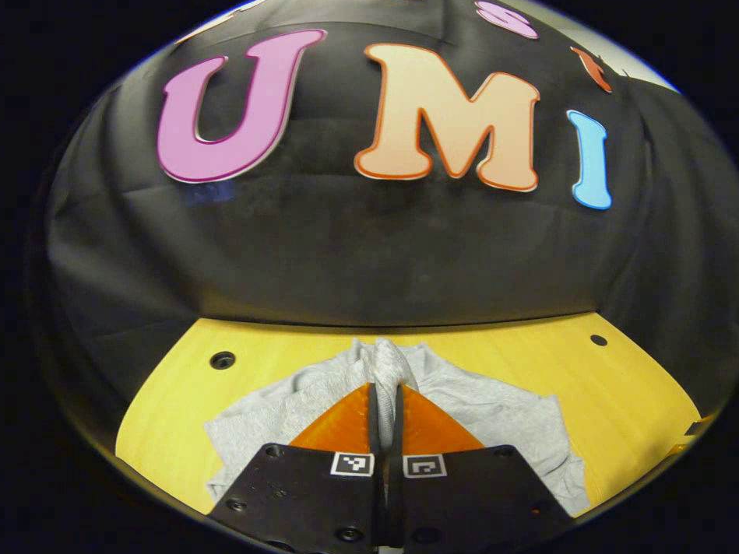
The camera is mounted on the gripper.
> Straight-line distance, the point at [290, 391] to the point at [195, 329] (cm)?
30.4 centimeters
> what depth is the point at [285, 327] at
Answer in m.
0.489 meters
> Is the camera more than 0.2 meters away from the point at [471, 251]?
yes
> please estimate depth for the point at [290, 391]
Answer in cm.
31.6 centimeters
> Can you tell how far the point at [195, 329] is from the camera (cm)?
44.4 centimeters
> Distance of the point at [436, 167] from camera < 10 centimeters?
no
